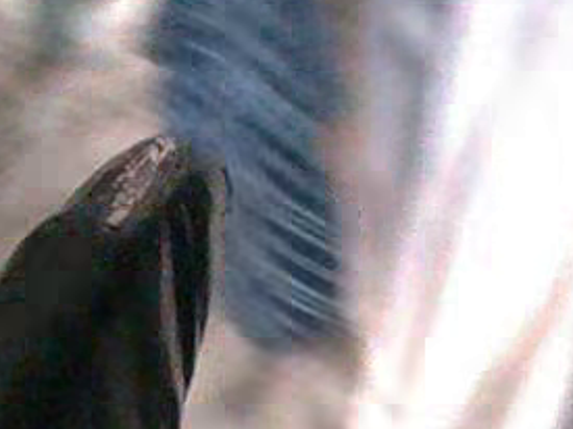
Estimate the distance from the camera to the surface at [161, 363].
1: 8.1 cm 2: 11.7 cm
1
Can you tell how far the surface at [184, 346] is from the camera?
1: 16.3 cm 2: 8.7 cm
2
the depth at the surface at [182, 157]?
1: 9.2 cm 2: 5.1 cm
1
